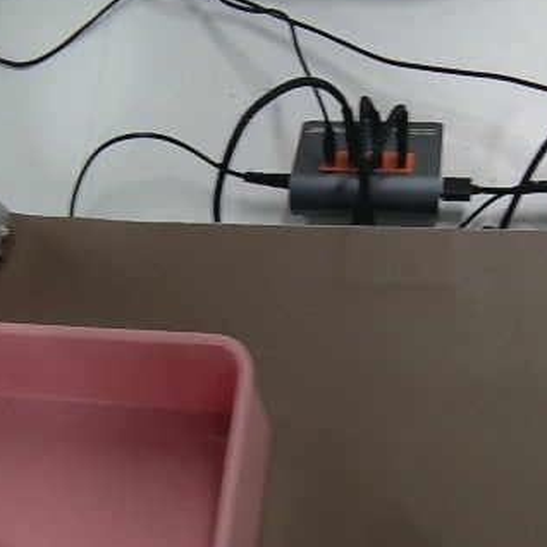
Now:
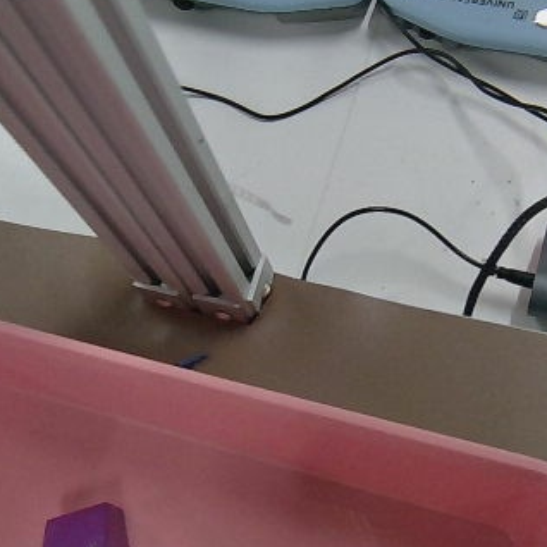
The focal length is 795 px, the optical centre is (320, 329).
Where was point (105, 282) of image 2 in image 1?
out of view
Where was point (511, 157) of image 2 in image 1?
[265, 65]
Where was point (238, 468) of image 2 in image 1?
out of view
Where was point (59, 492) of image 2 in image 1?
out of view
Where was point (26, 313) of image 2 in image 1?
out of view
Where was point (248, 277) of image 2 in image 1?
out of view
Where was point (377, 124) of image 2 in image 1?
[133, 53]
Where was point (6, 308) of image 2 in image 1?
out of view
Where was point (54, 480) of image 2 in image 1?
out of view
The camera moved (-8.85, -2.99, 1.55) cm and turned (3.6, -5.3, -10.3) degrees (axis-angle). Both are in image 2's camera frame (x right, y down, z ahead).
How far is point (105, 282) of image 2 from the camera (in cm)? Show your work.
Same point in image 1: out of view, so can't triangulate
Depth by eye ≈ 43.5 cm
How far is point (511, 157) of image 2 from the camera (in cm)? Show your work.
Same point in image 1: (265, 65)
Lens distortion: small
With the camera's turn undone = (265, 65) rotated by (-3.6, 5.3, 10.3) degrees = (381, 120)
Parallax in x = 381 - 511 = -130 px
Pixels from centre = 381 - 320 = 61 px
Depth = (focal length × move right - pixels from centre × move ahead) / parallax = (795 × (-8.85) - 61 × 1.55) / (-130) = (-7035.75 - 94.55) / (-130) = -7130.3 / (-130) = 54.8 cm
